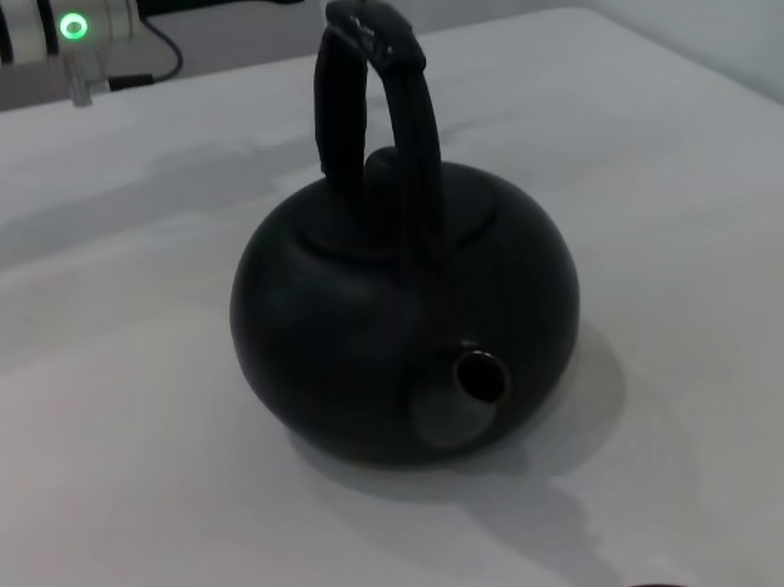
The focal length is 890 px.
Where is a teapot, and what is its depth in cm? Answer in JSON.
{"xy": [407, 296], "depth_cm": 28.8}
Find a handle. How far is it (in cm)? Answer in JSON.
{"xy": [367, 33], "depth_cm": 27.8}
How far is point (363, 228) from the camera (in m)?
0.305
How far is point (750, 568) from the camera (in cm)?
28.8
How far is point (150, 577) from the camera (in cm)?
30.4
